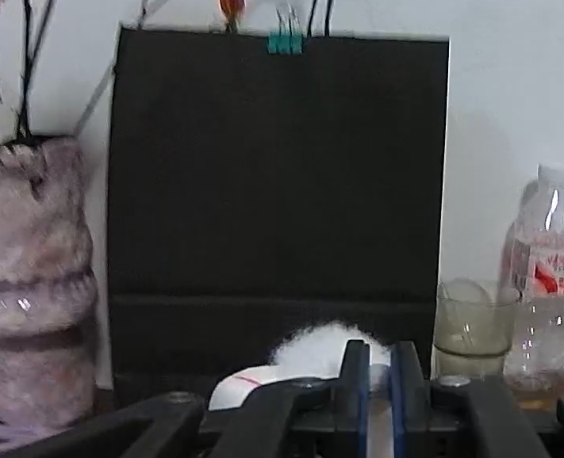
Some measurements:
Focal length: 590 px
(1) What's the camera's distance to the black paper bag located at (278,201) in millimeters? No need to be exact. Don't guess: give "can't see it" if it isn't shown.
Solution: 435 millimeters
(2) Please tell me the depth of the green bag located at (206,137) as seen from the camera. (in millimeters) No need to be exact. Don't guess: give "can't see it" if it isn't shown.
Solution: can't see it
(3) how far the point at (124,218) from the point at (57,165)
(in millimeters) No need to be exact.
Solution: 70 millimeters
(4) dist the point at (230,35) to the point at (176,337) in millimeters? No need to be exact.
Solution: 230 millimeters
